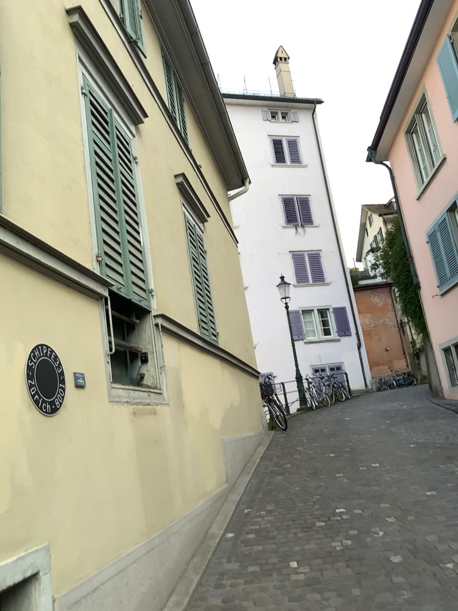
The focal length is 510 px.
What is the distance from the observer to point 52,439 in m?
2.40

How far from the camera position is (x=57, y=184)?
3.00 metres

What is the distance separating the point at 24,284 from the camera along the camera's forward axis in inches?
95.6

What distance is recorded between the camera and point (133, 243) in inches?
168

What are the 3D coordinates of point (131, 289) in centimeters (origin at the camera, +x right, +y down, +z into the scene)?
(-78, -12, 405)

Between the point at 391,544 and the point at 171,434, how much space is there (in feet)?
6.12

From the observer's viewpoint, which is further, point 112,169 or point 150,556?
point 112,169

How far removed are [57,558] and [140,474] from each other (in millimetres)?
1106

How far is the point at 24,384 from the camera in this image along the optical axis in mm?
2273

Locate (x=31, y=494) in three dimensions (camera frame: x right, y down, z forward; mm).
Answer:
(-840, 803, 2160)

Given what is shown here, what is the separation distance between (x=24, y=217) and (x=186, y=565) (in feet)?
8.88

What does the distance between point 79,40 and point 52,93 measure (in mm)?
847

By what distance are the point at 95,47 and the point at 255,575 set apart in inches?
163

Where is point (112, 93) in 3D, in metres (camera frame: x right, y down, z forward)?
(-1.00, -1.78, 4.32)

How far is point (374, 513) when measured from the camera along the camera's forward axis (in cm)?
451

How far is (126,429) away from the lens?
10.7 feet

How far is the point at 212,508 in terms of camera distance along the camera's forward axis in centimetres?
480

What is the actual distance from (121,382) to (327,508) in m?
2.43

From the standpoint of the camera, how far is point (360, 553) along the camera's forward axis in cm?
372
